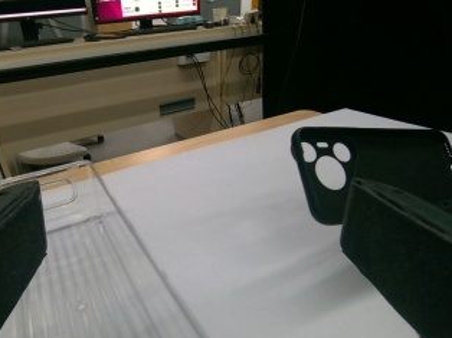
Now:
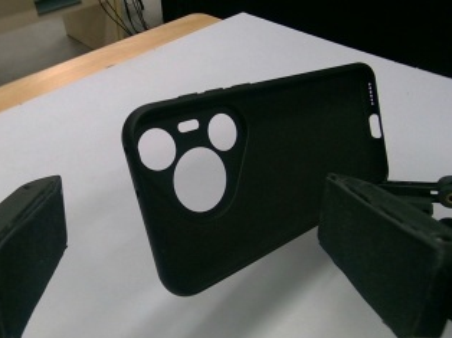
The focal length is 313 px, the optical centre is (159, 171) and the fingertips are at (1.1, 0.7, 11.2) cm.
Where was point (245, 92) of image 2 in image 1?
[355, 132]
